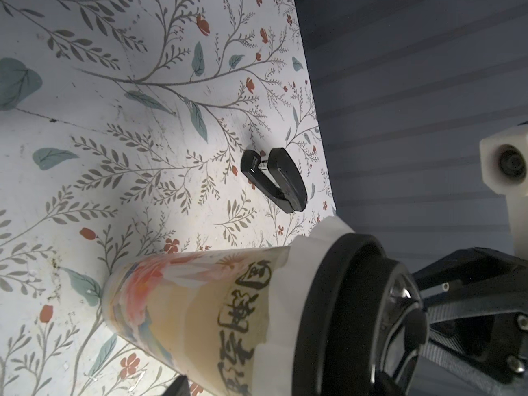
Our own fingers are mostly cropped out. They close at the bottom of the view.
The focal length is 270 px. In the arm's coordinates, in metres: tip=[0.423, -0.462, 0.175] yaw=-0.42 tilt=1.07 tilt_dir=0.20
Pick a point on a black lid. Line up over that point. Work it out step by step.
Black lid: pixel (335, 347)
Spot straight below the gripper: (240, 374)
Error right in the picture ≈ -0.004 m
Error up in the picture ≈ 0.018 m
Picture right, in the arm's axes = (cos(yaw), sin(yaw)) = (cos(-0.42), sin(-0.42)) = (0.913, -0.408)
Picture up, in the arm's axes = (-sin(yaw), cos(yaw)) = (0.408, 0.913)
Move = error right × picture right + error up × picture up = -0.004 × (0.913, -0.408) + 0.018 × (0.408, 0.913) = (0.004, 0.018) m
Goal = tip + move = (0.423, -0.462) + (0.004, 0.018) = (0.427, -0.444) m
Length of the move = √(0.004² + 0.018²) = 0.018 m
Lined up to begin with (within 0.02 m)? 0.018 < 0.02, so yes
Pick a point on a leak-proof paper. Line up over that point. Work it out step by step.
Leak-proof paper: pixel (270, 390)
Spot straight below the gripper: (240, 374)
Error right in the picture ≈ -0.011 m, after correcting for the viewing angle (in raw pixels, the point is right of the landing spot)
Error up in the picture ≈ 0.004 m
Picture right, in the arm's axes = (cos(yaw), sin(yaw)) = (cos(-0.42), sin(-0.42)) = (0.913, -0.408)
Picture up, in the arm's axes = (-sin(yaw), cos(yaw)) = (0.408, 0.913)
Move = error right × picture right + error up × picture up = -0.011 × (0.913, -0.408) + 0.004 × (0.408, 0.913) = (-0.008, 0.008) m
Goal = tip + move = (0.423, -0.462) + (-0.008, 0.008) = (0.415, -0.454) m
Length of the move = √((-0.008)² + 0.008²) = 0.011 m
Lined up to begin with (within 0.02 m)? 0.011 < 0.02, so yes
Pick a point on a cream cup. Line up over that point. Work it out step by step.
Cream cup: pixel (184, 309)
Spot straight below the gripper: (240, 374)
Error right in the picture ≈ -0.002 m
Error up in the picture ≈ 0.020 m
Picture right, in the arm's axes = (cos(yaw), sin(yaw)) = (cos(-0.42), sin(-0.42)) = (0.913, -0.408)
Picture up, in the arm's axes = (-sin(yaw), cos(yaw)) = (0.408, 0.913)
Move = error right × picture right + error up × picture up = -0.002 × (0.913, -0.408) + 0.020 × (0.408, 0.913) = (0.006, 0.019) m
Goal = tip + move = (0.423, -0.462) + (0.006, 0.019) = (0.429, -0.443) m
Length of the move = √(0.006² + 0.019²) = 0.01992 m
Lined up to begin with (within 0.02 m)? 0.01992 < 0.02, so yes
